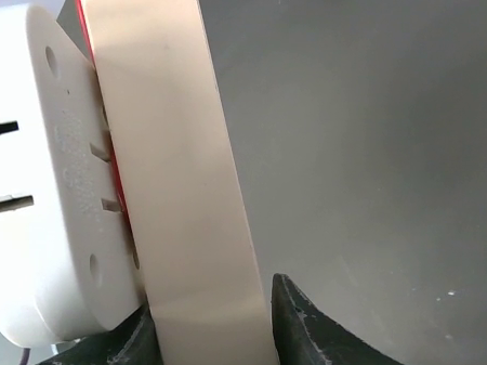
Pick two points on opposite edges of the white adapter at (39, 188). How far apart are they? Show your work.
Physical size ≈ 6.8 cm
Endpoints: (1, 7), (71, 339)
Size in pixels = √((71 - 1)² + (339 - 7)²) = 339 px
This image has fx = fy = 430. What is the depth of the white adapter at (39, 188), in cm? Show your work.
Distance = focal length · physical size / size in pixels = 430 · 6.8 / 339 = 8.6 cm
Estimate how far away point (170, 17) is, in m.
0.11
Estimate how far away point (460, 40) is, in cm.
20.0
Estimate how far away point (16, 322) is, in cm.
8.1
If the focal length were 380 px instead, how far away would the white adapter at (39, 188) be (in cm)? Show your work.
Distance = focal length · physical size / size in pixels = 380 · 6.8 / 339 = 7.6 cm
